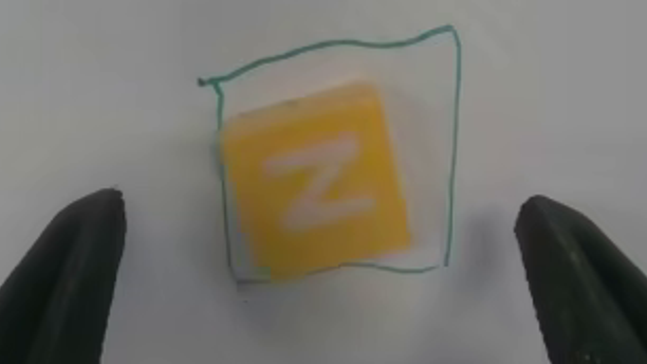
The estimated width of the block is 1.2 inches.
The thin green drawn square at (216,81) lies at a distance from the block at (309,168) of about 1.0 inches.
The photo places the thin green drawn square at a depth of 5.2 inches.
